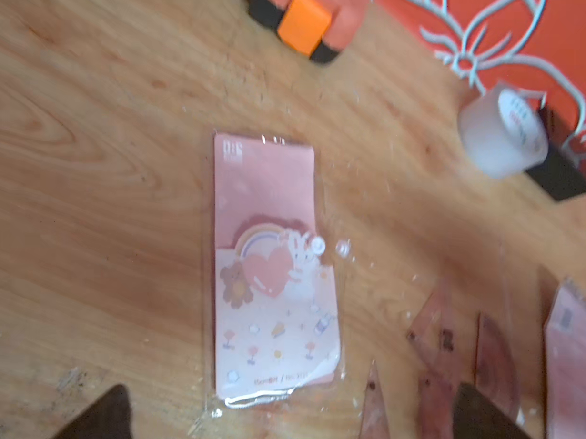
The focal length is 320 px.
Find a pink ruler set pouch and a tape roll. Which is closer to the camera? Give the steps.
Pink ruler set pouch: pixel (276, 310), depth: about 20.5 cm
Tape roll: pixel (501, 132), depth: about 34.8 cm
Comparison: 20.5 < 34.8
Closer to the camera: pink ruler set pouch
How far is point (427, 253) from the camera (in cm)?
29.7
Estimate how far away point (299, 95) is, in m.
0.285
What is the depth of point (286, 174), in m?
0.246
